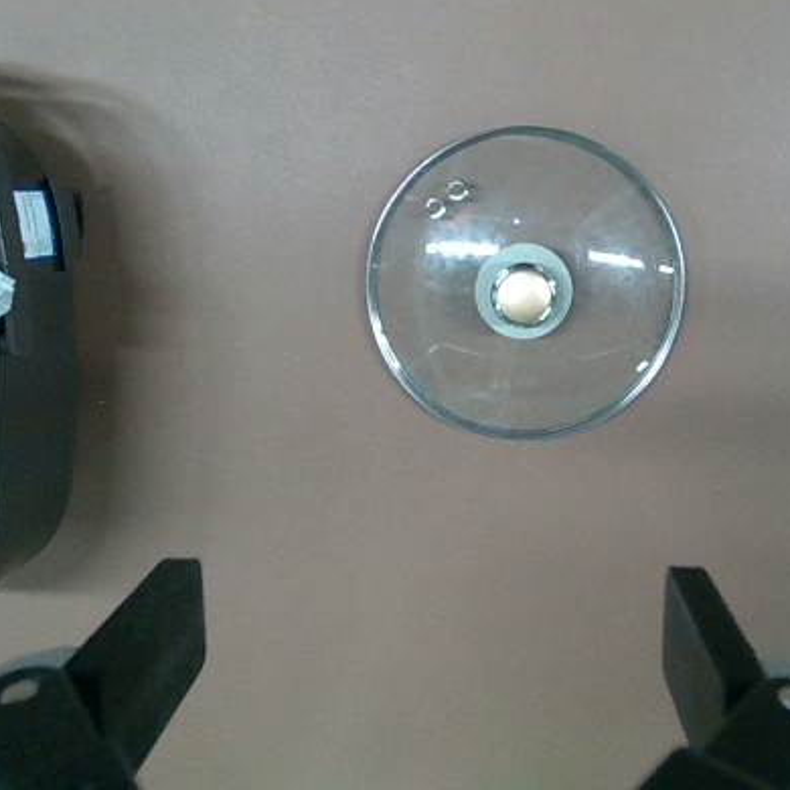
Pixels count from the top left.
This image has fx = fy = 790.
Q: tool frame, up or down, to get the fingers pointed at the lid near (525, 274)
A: up
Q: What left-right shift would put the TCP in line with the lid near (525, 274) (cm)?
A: right by 3.8 centimetres
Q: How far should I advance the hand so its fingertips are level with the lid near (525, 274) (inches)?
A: 15.4 inches
